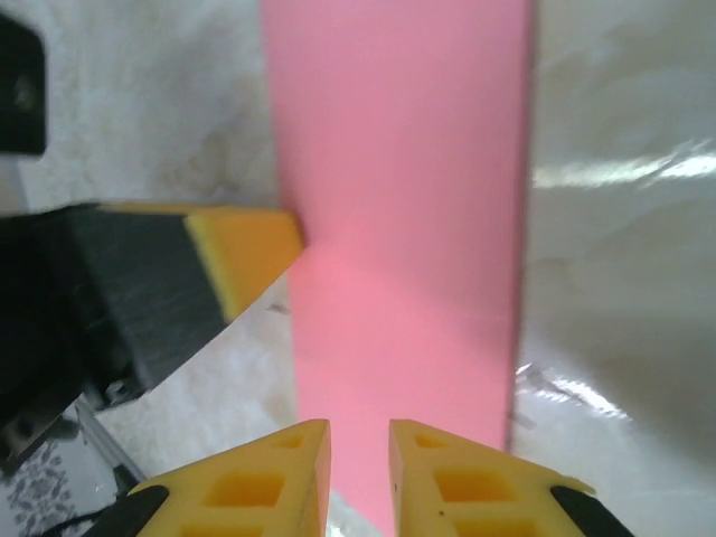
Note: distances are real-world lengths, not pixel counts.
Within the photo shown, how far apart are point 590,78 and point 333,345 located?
112 millimetres

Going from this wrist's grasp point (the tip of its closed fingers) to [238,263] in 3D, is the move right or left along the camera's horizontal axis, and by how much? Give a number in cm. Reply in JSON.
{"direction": "left", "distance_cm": 3.6}

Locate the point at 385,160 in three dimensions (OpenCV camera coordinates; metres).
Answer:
(0.008, -0.032, 0.125)

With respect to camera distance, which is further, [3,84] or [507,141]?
[3,84]

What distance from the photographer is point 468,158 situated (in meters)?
0.106

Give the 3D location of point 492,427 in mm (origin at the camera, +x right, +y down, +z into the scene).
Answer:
(36, 42, 118)

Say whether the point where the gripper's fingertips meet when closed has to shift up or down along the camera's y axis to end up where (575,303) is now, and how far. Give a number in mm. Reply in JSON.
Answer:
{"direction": "up", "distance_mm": 29}

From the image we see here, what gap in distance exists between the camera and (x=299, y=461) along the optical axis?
0.232ft

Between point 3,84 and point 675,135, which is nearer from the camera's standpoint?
point 675,135

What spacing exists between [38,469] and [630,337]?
2.565 feet

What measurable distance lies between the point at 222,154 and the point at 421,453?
15.5 cm

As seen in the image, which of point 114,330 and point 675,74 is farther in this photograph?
point 114,330

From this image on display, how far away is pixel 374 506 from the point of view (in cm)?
16.4

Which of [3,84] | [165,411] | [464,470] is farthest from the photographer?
[165,411]

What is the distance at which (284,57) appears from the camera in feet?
0.476

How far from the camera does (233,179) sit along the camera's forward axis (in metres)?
0.185

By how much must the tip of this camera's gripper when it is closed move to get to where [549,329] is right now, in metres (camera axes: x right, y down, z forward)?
(0.043, -0.022, 0.008)

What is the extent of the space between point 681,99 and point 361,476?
0.150 meters

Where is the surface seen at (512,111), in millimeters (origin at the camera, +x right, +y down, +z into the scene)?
(34, -36, 96)

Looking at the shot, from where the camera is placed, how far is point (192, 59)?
7.35 inches

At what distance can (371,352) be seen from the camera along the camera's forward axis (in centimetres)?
14.6

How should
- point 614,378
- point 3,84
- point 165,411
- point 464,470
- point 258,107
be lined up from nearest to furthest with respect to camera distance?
point 464,470
point 614,378
point 3,84
point 258,107
point 165,411

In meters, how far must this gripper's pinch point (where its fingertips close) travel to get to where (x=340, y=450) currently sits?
0.086

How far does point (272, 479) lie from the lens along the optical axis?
0.227 ft

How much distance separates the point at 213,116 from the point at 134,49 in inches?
3.32

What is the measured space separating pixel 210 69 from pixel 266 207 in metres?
0.063

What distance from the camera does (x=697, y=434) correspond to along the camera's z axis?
0.084 meters
